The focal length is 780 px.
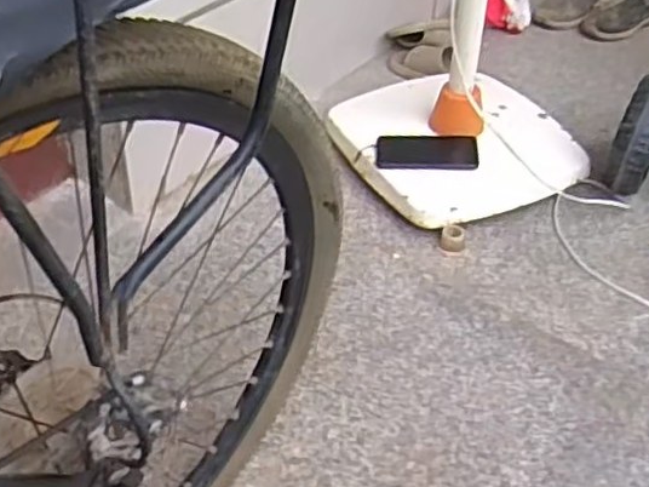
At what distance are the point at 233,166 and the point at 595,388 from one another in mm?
746

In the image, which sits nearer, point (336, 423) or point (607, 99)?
point (336, 423)

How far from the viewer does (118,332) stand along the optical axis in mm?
425

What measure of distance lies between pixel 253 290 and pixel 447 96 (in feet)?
1.485

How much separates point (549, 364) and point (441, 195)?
0.312 metres

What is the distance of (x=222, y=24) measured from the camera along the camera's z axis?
1181 mm

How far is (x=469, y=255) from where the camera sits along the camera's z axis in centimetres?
118.6

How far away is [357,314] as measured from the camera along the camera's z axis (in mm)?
1092

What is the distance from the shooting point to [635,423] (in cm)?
96.7

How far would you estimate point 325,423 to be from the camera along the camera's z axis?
960 mm

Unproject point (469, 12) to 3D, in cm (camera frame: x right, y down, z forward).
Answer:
(20.7, -32.9, 113.5)

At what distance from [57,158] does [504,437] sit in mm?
818

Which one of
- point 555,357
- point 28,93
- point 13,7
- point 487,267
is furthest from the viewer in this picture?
point 487,267

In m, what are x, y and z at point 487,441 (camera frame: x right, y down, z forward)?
(0.200, 0.243, 0.948)

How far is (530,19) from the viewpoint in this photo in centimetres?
170.2

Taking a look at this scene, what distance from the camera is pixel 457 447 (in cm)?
93.8

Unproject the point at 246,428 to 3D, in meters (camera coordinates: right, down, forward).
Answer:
(-0.084, 0.198, 0.830)

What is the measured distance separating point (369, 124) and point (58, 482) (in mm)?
923

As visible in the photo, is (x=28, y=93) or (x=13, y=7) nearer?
(x=13, y=7)

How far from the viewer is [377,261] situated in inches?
46.12

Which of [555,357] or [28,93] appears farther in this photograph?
[555,357]

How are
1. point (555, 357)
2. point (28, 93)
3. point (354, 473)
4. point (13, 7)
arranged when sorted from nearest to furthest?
point (13, 7), point (28, 93), point (354, 473), point (555, 357)

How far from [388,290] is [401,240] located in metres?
0.110
